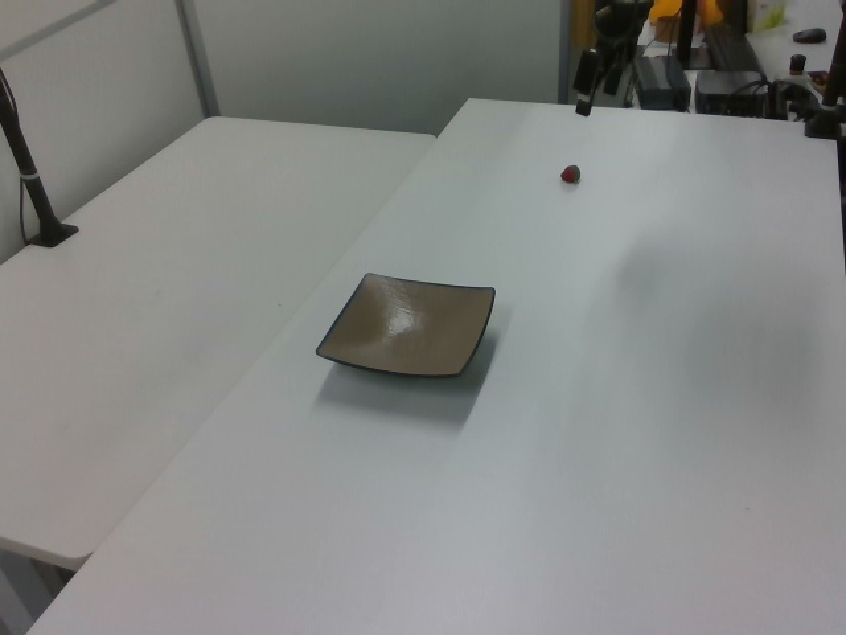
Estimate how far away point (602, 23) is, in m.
1.12
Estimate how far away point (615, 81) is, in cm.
124.6
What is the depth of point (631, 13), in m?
1.10
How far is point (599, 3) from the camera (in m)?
1.12
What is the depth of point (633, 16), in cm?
110.7
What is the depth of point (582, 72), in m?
1.14
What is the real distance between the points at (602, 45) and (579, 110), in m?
0.10
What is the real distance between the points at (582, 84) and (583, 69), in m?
0.02
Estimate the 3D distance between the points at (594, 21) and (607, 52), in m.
0.05
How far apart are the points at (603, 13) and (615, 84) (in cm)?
15.2
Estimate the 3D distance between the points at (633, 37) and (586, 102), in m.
0.11
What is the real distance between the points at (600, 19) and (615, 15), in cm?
2.3
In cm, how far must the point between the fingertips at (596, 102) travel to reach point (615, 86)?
4.6
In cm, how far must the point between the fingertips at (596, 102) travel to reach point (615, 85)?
4.6
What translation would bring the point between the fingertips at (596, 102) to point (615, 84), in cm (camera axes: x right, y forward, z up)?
3.1, 1.3, 3.2
